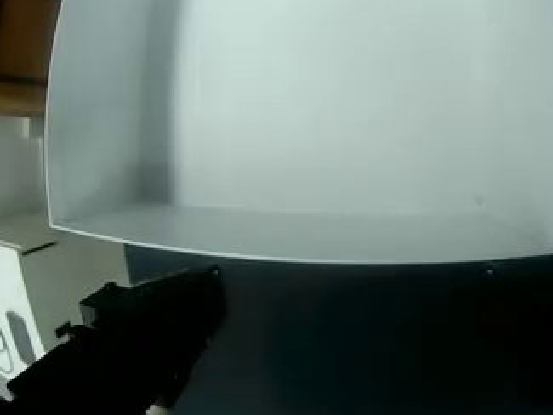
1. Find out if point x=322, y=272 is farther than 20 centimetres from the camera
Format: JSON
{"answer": true}
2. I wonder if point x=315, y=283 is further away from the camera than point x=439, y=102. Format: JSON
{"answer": true}
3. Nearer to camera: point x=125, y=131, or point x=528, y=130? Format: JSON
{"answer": "point x=528, y=130"}
